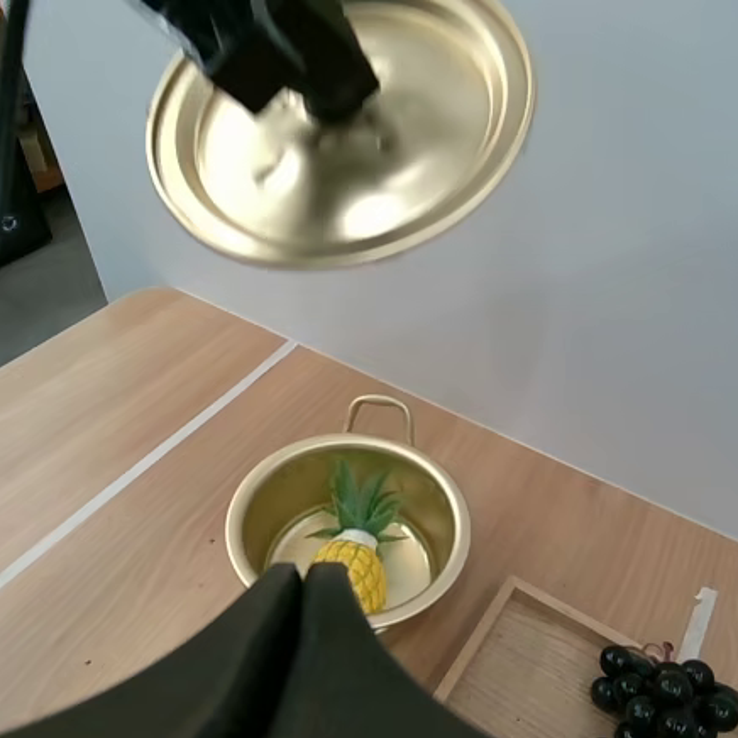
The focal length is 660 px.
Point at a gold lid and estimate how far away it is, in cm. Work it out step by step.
Pixel: (271, 187)
Edges: (161, 195), (532, 74)
Size in the image = √((532 − 161)² + (195 − 74)²) = 390 px
True size ≈ 16.7 cm
Depth = focal length × true size / size in the image = 660 × 16.7 / 390 = 28.3 cm
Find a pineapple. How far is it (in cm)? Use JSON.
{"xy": [363, 508], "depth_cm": 49.3}
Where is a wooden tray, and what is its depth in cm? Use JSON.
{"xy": [520, 677], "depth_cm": 43.4}
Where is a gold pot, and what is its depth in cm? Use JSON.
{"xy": [276, 515], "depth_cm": 50.4}
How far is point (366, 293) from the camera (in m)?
0.604
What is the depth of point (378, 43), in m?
0.309
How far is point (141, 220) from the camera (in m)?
0.738
